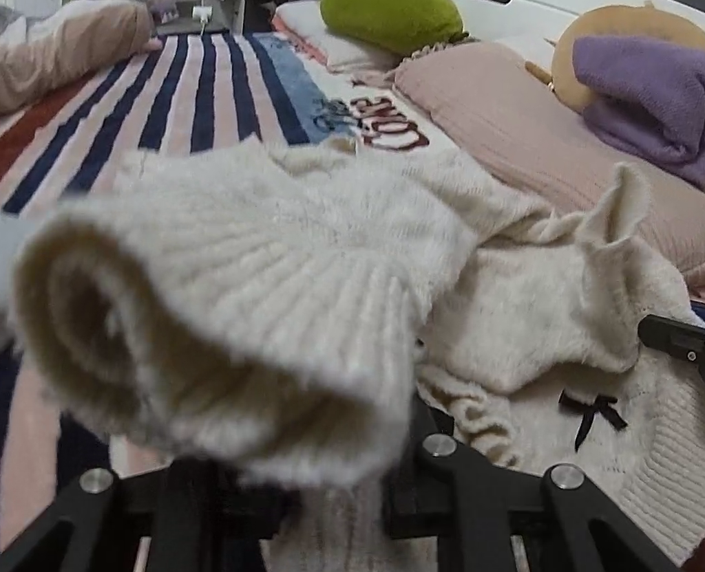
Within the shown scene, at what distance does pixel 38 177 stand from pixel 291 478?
0.495 meters

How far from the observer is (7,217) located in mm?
259

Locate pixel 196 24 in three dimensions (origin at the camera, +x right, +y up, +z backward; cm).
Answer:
(-71.1, 120.1, -157.1)

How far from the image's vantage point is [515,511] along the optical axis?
0.066 m

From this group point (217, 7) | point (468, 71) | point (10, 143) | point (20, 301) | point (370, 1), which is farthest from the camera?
point (217, 7)

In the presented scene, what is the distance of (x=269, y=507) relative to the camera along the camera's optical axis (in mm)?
68

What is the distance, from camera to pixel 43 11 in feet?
6.152

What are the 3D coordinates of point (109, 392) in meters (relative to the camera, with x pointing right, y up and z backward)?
(-0.047, -0.022, -0.071)

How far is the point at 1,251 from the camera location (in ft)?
0.752

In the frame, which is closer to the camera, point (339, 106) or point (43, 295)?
point (43, 295)

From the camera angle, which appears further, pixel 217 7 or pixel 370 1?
pixel 217 7

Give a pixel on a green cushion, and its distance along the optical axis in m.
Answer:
[388, 5], 0.772 m

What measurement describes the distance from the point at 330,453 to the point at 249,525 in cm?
2.1

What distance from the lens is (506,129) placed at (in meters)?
0.535

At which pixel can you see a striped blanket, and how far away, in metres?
[168, 87], 0.665 metres

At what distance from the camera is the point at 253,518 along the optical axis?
66mm

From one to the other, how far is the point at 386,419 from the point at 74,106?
0.753m

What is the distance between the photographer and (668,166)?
401 mm

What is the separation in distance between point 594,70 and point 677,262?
316mm
